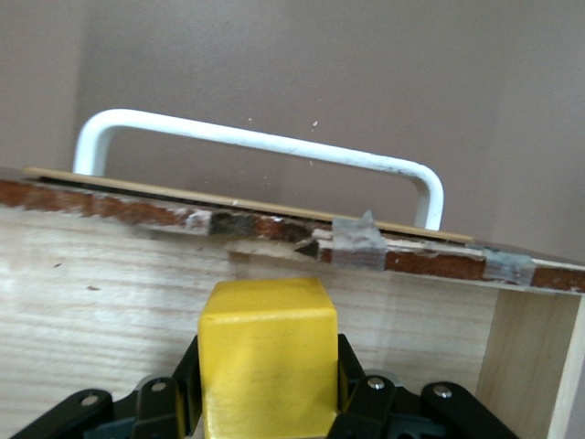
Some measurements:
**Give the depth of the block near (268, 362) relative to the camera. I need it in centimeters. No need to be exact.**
12 cm from the camera.

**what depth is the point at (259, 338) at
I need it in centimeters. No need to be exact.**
That's 12 cm.

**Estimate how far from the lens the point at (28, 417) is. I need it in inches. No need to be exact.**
Estimated at 7 in.

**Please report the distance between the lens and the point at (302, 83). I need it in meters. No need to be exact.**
It's 0.29 m away.

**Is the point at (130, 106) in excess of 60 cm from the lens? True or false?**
false

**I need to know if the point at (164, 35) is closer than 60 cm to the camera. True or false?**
true

